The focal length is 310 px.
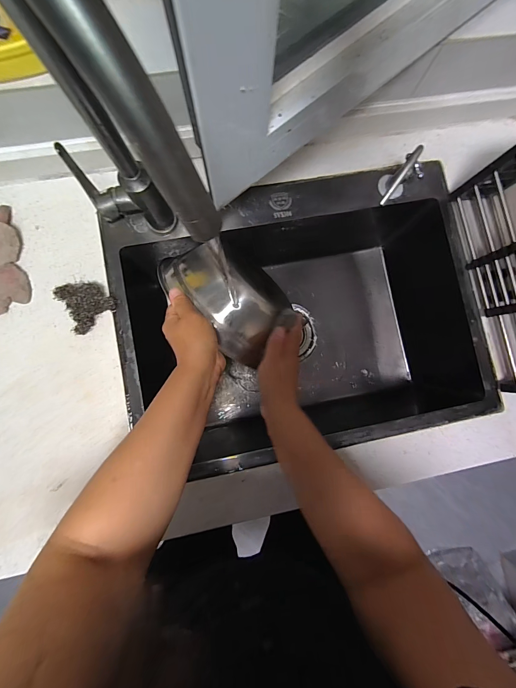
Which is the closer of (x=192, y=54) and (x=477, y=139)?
(x=192, y=54)

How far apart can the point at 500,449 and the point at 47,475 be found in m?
0.712

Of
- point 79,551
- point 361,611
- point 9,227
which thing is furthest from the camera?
point 9,227

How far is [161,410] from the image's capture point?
33.1 cm

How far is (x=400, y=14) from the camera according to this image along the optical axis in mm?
290

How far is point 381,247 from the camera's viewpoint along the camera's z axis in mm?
729

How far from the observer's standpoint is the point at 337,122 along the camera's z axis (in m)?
0.494

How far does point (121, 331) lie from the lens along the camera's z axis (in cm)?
48.4

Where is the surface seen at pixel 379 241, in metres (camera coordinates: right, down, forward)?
(0.297, -0.251, 0.729)

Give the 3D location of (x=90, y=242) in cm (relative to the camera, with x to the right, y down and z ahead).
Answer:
(-26.4, -16.3, 48.8)

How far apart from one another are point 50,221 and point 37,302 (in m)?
0.133

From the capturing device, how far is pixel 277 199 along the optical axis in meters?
0.514

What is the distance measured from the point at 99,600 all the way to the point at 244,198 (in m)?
0.521

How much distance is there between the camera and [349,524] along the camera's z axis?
33.1 cm

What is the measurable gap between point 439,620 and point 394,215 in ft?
2.262

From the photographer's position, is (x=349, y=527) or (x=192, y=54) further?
(x=349, y=527)

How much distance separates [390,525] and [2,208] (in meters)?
0.682

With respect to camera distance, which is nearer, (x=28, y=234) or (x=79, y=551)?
(x=79, y=551)

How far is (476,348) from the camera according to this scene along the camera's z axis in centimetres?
52.7

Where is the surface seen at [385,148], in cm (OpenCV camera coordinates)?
(23.7, -36.4, 54.8)

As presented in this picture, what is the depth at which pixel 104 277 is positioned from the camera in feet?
1.602

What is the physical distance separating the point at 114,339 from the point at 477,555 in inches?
60.81

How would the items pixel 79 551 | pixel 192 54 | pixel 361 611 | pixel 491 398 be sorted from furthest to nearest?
1. pixel 491 398
2. pixel 361 611
3. pixel 79 551
4. pixel 192 54
